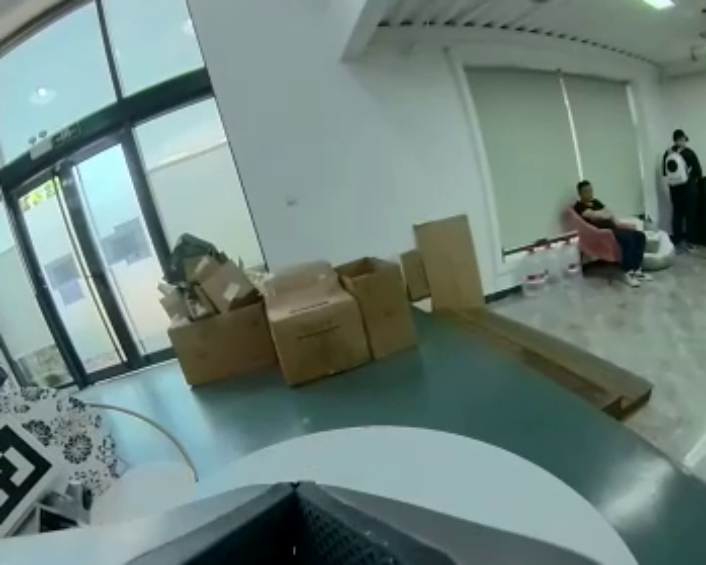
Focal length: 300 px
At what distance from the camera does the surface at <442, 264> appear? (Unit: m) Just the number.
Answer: 3.016
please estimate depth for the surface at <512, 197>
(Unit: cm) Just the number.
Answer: 331.5
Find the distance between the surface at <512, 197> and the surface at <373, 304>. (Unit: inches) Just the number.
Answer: 95.6
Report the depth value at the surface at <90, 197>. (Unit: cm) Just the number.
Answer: 241.2
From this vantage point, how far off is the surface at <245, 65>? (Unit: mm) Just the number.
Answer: 2467
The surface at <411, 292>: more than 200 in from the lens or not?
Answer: Nope.
